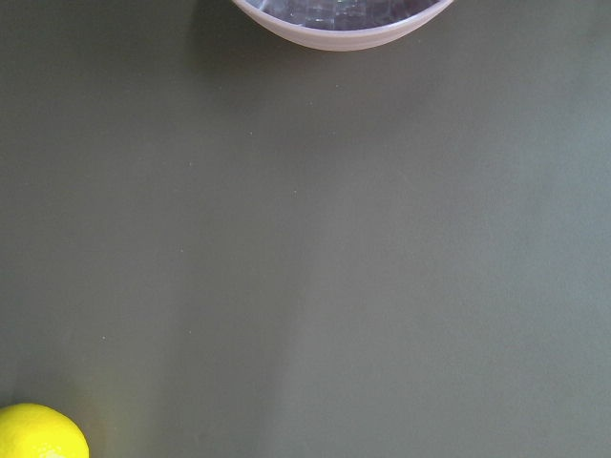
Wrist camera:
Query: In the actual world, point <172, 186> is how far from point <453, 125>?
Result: 224 millimetres
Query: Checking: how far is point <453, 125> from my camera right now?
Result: 337 millimetres
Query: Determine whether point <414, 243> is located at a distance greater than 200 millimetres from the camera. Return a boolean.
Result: true
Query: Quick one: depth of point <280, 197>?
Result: 345 millimetres
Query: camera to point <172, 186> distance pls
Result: 350 millimetres
